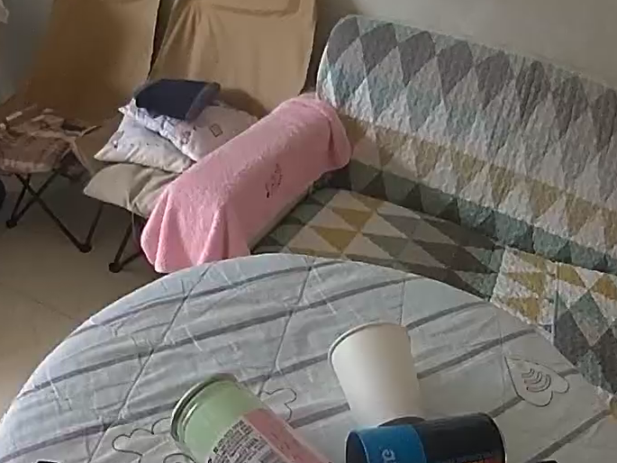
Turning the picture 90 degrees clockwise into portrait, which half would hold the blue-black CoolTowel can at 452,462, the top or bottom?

bottom

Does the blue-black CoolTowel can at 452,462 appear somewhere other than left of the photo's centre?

yes

